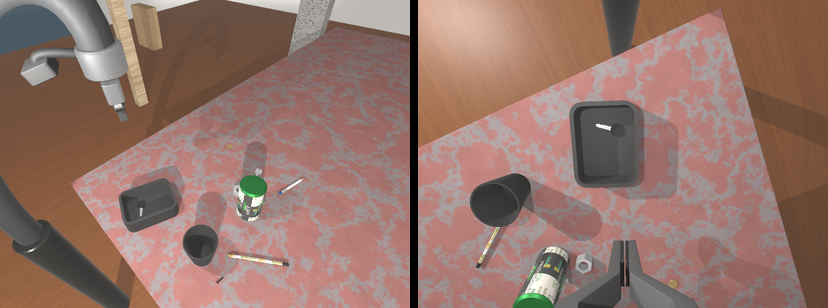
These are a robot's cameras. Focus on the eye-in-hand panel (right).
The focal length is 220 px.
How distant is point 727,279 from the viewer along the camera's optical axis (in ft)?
1.605

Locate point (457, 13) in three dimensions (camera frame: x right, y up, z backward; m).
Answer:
(-0.761, 0.649, -1.027)

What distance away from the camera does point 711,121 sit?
0.406 meters

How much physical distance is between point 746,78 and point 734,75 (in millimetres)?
874

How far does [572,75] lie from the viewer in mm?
1097

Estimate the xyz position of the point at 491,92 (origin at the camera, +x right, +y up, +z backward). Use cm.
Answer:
(-65.5, 30.9, -111.2)

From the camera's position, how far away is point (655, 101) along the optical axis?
0.396 metres

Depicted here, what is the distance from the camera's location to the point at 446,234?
454mm

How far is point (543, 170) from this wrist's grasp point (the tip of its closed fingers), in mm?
332

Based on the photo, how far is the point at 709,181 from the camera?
43.3 centimetres

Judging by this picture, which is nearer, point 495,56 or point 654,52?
point 654,52

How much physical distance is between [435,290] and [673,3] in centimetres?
130.3

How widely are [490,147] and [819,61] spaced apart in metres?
1.460

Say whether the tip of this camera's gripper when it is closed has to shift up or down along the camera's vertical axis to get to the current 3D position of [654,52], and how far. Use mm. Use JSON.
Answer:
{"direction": "up", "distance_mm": 229}

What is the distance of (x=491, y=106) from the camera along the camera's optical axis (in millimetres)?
1129

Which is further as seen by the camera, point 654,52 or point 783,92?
point 783,92

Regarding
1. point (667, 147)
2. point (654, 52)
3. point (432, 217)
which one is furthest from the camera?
point (432, 217)

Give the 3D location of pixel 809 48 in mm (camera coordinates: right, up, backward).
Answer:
(908, 509, -1082)

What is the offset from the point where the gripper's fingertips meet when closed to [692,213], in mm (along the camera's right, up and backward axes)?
(139, -62, -319)

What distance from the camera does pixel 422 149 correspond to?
16.20 inches

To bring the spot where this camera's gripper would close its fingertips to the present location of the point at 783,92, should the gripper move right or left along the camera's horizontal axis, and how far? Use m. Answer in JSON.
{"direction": "right", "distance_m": 0.814}

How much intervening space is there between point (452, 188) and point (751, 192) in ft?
1.921

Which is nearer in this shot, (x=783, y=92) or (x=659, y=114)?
(x=659, y=114)

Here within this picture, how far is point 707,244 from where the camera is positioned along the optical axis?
467mm

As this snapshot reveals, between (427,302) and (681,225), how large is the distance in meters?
0.583

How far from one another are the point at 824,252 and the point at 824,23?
1286 millimetres

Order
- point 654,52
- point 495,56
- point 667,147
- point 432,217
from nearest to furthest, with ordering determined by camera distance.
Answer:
point 654,52 → point 667,147 → point 432,217 → point 495,56
